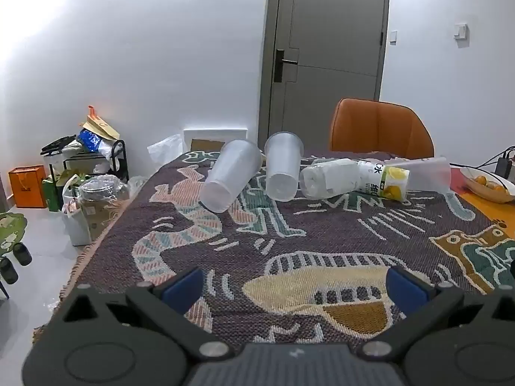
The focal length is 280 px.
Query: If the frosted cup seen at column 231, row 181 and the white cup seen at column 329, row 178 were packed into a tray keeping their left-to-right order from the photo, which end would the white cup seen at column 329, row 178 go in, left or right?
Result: Right.
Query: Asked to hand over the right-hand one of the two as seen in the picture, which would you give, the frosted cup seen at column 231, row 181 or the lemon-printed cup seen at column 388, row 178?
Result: The lemon-printed cup.
